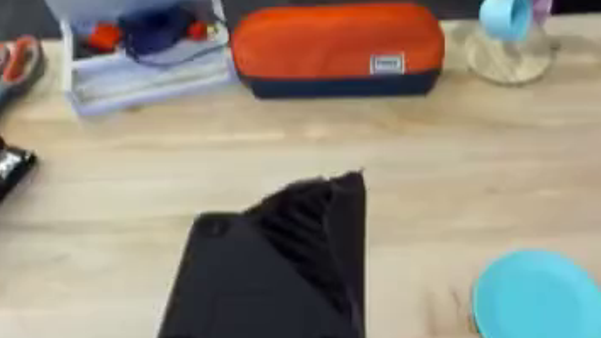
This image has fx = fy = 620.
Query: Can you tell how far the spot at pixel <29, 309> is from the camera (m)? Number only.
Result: 0.590
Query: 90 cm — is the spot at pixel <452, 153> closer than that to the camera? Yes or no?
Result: Yes
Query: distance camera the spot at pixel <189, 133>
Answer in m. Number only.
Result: 0.695
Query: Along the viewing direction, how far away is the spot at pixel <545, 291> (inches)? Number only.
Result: 20.9
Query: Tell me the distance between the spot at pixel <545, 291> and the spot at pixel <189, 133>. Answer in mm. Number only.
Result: 403
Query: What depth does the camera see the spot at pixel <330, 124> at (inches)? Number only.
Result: 26.7
